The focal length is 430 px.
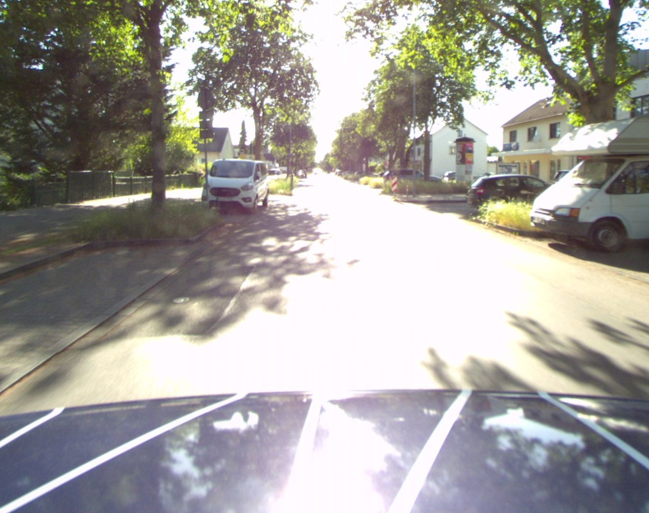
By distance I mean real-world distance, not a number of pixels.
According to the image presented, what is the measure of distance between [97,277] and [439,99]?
2714cm

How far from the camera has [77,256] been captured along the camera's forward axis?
25.8 ft

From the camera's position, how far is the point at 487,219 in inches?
493

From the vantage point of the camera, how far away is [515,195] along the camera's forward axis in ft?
49.9

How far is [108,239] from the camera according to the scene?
8713mm

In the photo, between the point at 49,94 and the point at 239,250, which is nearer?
the point at 239,250

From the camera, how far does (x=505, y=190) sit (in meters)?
15.2

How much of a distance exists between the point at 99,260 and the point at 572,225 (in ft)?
29.5

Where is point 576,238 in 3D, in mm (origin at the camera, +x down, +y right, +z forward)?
(-397, 4888, 8563)

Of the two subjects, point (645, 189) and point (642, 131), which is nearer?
point (642, 131)

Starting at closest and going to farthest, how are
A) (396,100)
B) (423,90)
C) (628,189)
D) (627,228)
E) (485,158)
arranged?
1. (627,228)
2. (628,189)
3. (423,90)
4. (396,100)
5. (485,158)

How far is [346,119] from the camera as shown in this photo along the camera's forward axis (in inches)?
2542

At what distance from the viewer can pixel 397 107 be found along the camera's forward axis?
28113mm

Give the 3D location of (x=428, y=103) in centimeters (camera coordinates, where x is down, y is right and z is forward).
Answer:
(-1054, 723, 2880)

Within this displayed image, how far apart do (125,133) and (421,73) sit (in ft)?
59.5

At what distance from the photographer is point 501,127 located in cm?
4451

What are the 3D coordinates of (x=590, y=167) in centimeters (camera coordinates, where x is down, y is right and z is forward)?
(-198, 592, 952)

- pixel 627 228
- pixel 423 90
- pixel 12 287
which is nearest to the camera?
pixel 12 287

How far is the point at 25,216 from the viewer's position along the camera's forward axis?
1262 centimetres

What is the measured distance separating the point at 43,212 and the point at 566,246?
15.0 meters

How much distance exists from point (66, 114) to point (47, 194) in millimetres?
3373

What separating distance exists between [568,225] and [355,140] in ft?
209

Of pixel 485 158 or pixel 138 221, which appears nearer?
pixel 138 221
